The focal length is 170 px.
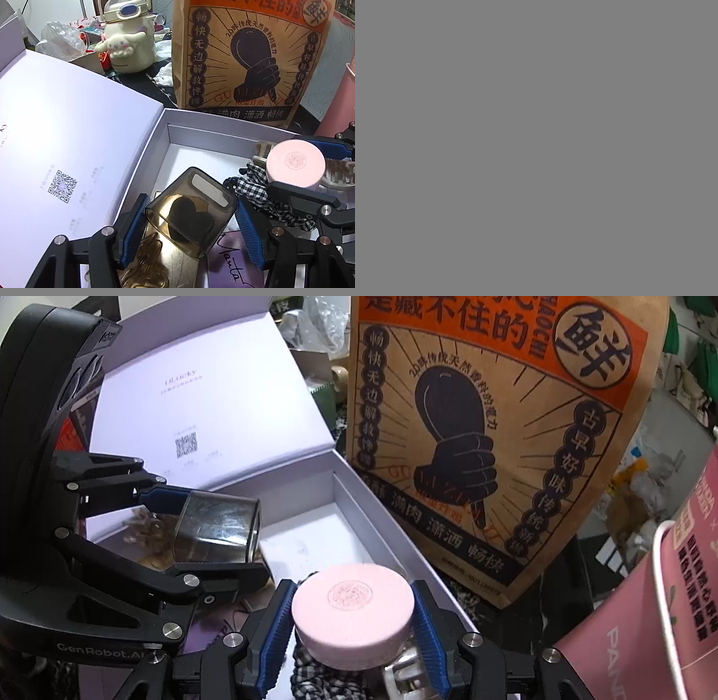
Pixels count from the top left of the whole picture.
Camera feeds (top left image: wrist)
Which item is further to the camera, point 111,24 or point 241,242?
point 111,24

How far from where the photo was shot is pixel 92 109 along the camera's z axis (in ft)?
0.449

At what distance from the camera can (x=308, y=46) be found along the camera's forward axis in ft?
0.369

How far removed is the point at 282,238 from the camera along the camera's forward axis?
0.202 feet

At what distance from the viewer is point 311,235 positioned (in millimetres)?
126

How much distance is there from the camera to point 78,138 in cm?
12.1

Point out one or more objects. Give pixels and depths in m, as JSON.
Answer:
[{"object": "smoky-brown translucent case", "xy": [192, 210], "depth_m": 0.091}]

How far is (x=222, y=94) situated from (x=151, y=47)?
7.90 inches

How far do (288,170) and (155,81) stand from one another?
258 mm

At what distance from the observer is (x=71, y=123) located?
0.123m

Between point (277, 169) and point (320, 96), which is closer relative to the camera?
point (277, 169)

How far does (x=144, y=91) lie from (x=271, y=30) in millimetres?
222

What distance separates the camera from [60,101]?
12.7 cm

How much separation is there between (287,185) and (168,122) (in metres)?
0.129

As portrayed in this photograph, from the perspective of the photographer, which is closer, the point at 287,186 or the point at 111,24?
the point at 287,186

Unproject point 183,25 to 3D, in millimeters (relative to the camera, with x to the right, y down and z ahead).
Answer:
(3, -88, 106)

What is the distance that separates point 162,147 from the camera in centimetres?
18.3

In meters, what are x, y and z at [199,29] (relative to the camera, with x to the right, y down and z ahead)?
(0.015, -0.089, 0.111)
